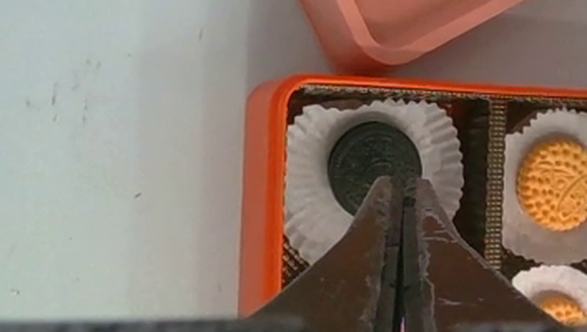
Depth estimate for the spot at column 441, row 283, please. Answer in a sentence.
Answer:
Along the camera's viewing axis, the spot at column 441, row 283 is 8.9cm out.
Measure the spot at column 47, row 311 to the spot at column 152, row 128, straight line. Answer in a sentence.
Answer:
The estimated distance from the spot at column 152, row 128 to the spot at column 47, row 311 is 8.6cm.
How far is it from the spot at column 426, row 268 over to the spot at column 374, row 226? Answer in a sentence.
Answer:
The real-world distance between the spot at column 426, row 268 and the spot at column 374, row 226 is approximately 2.0cm.
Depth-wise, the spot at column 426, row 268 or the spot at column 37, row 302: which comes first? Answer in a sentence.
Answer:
For the spot at column 426, row 268 versus the spot at column 37, row 302, closer to the camera is the spot at column 426, row 268.
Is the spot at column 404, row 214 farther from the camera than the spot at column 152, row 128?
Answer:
nope
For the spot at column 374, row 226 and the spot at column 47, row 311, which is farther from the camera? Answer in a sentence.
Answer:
When the spot at column 374, row 226 and the spot at column 47, row 311 are compared by camera distance, the farther is the spot at column 47, row 311.
